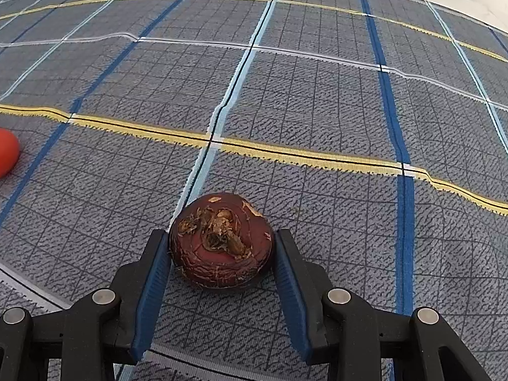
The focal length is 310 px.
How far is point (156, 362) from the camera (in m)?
0.099
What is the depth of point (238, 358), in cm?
9.9
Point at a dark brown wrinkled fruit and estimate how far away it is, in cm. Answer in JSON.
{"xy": [222, 242], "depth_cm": 10.6}
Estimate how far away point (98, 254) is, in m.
0.131
